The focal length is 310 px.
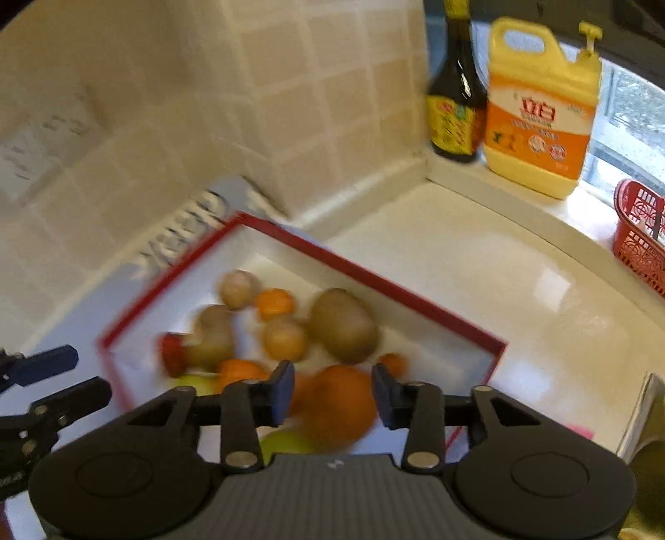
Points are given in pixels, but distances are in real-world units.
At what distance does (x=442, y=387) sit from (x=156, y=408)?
0.219 meters

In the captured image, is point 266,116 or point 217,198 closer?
point 266,116

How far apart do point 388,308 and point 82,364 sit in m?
0.415

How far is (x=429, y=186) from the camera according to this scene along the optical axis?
44.7 cm

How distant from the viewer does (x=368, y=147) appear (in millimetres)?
370

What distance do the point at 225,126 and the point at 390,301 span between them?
0.313 m

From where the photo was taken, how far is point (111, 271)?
402mm

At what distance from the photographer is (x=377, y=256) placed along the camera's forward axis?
0.375 m

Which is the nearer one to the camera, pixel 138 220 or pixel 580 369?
pixel 580 369

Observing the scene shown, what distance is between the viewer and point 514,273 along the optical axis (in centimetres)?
32.3

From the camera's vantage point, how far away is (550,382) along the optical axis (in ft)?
0.779

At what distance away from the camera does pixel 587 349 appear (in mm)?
245

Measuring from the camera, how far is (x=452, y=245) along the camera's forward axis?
0.365 meters

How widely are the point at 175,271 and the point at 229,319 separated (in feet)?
0.288

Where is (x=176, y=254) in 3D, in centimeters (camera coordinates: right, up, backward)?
(-22.6, 5.1, -39.9)

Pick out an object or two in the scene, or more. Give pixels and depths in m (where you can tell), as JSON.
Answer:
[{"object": "red basket", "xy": [641, 232]}, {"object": "small orange", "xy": [392, 364]}, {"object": "dark sauce bottle", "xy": [454, 104], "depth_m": 0.334}, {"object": "large orange", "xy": [338, 404], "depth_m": 0.195}, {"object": "yellow detergent jug", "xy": [540, 111], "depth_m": 0.256}, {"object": "big kiwi", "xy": [343, 327], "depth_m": 0.239}]

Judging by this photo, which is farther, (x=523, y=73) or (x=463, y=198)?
(x=463, y=198)

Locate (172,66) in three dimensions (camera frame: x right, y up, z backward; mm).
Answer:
(-225, 311, -301)
